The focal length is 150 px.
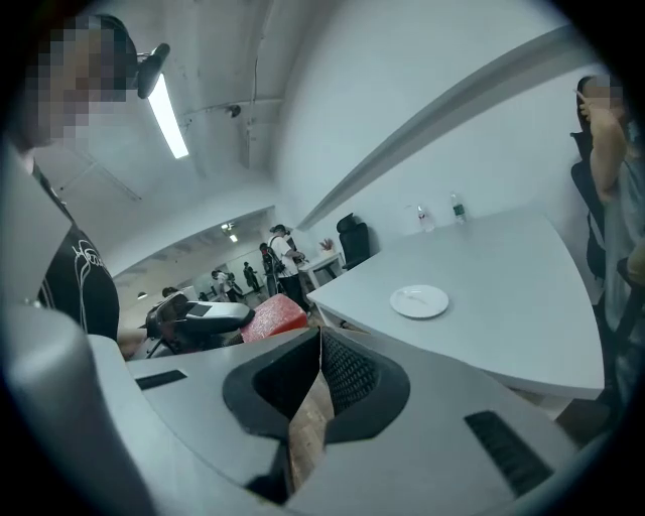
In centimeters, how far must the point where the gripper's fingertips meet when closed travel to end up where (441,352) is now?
24.5

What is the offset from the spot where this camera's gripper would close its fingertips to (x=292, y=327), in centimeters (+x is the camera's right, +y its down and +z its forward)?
(-2.0, 1.2, 2.1)

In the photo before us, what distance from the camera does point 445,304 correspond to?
27.5 cm

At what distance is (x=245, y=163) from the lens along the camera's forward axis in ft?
8.970

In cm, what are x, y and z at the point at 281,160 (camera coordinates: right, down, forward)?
(-71.4, -161.3, 235.9)

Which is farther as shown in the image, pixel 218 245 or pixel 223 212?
pixel 218 245

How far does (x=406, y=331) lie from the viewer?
0.928ft

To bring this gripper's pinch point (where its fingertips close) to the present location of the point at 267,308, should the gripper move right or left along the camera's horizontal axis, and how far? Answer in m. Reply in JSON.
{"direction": "left", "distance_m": 0.052}

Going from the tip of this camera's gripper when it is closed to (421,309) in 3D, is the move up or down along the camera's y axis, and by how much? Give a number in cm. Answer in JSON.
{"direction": "down", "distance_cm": 8.0}

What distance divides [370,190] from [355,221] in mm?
426

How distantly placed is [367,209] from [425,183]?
2.157 feet

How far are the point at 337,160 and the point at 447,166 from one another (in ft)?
3.260

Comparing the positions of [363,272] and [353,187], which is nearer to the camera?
[363,272]

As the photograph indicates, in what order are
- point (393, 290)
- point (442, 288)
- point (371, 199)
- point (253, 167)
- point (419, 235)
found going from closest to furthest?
point (442, 288) < point (393, 290) < point (419, 235) < point (371, 199) < point (253, 167)

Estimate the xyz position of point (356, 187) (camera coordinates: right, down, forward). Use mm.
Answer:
(354, -700, 1529)

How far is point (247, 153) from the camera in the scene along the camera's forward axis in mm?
2442

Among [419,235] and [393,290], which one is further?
[419,235]

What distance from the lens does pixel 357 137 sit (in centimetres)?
108.4

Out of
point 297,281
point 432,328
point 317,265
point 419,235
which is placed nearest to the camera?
point 432,328

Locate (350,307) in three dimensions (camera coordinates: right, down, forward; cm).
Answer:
(9.5, 18.9, 51.0)

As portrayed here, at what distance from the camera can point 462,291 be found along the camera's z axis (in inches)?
11.29

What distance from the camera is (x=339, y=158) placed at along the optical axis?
135.1 centimetres

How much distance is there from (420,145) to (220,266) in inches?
213.36

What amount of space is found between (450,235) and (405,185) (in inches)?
23.31

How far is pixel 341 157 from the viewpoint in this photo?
1323 millimetres

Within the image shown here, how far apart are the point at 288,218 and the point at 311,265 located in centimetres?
139.9

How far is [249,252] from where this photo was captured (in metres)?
4.725
